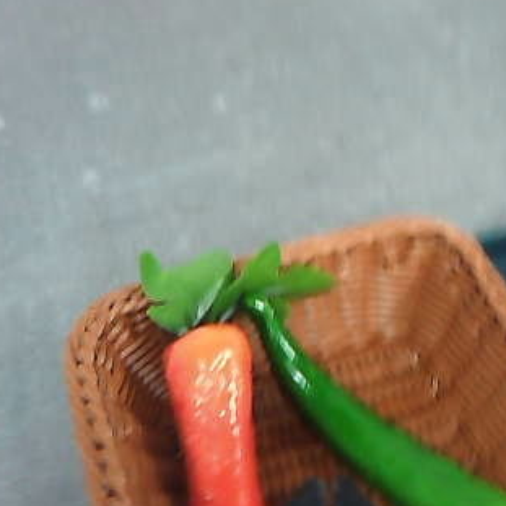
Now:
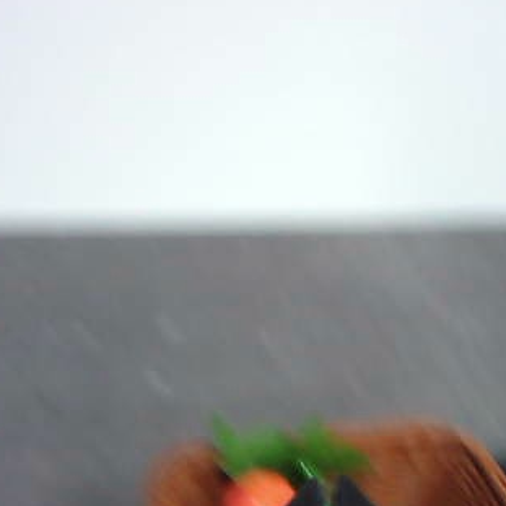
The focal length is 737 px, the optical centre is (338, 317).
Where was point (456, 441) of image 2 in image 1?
[446, 243]
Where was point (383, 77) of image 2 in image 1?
out of view
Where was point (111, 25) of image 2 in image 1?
out of view
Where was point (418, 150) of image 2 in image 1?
out of view
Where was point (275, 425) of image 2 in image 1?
[237, 220]
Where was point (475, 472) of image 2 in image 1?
[470, 282]
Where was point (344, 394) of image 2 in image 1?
[317, 168]
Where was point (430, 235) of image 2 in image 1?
out of view
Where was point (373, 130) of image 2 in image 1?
out of view
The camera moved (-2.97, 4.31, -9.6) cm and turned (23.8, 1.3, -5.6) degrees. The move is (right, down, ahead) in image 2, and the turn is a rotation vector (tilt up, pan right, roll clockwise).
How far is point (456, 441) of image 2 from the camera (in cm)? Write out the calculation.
In image 1: (446, 243)
Lens distortion: small
Without the rotation = (446, 243) rotated by (-23.8, -1.3, 5.6) degrees = (425, 568)
Shift in y = 568 - 441 = 127 px
Pixels from centre = 568 - 317 = 251 px
Depth = (focal length × move down - pixels from centre × move ahead) / shift = (737 × 4.31 - 251 × (-9.6)) / 127 = (3176.47 - (-2409.6)) / 127 = 5586.07 / 127 = 44.0 cm
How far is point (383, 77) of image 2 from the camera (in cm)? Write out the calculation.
In image 1: out of view, so can't triangulate
Depth ≈ 77.6 cm
